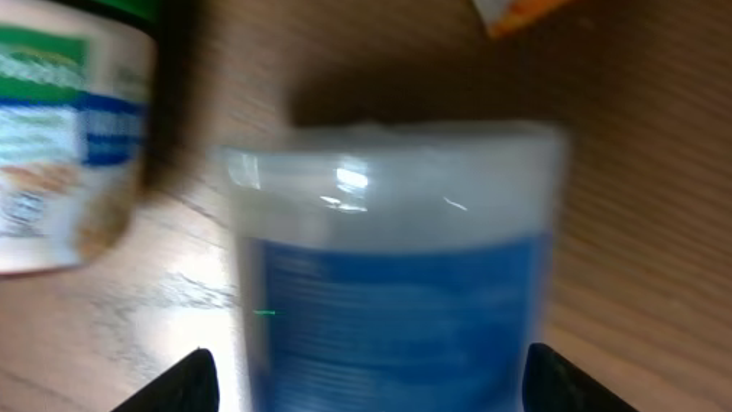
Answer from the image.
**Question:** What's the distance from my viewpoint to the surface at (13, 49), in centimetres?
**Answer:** About 8.7 centimetres.

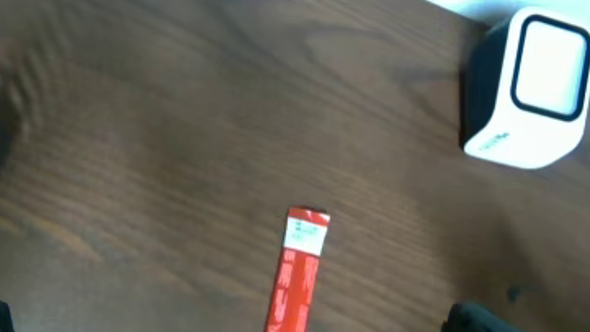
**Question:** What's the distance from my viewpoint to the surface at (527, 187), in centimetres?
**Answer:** About 53.3 centimetres.

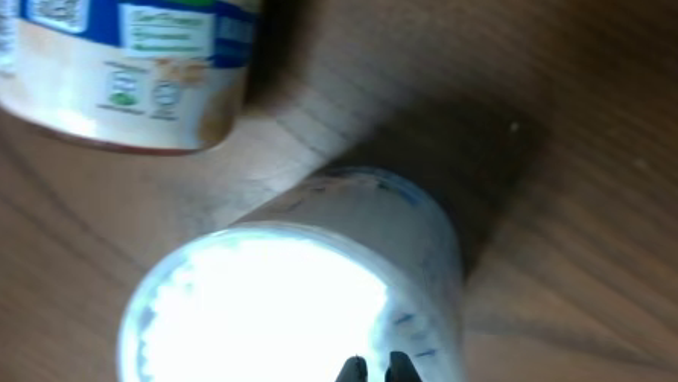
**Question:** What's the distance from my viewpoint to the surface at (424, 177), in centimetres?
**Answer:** About 17.0 centimetres.

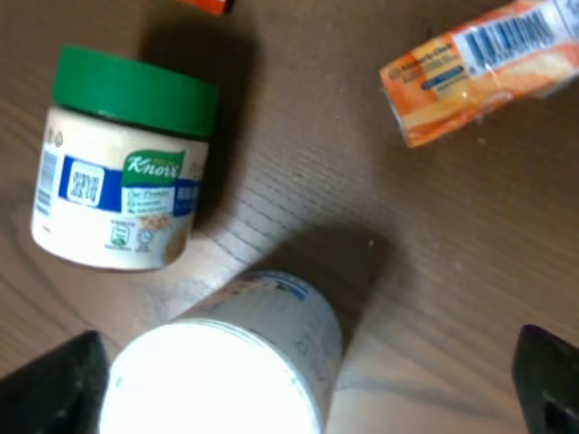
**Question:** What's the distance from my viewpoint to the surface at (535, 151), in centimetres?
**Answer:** About 18.6 centimetres.

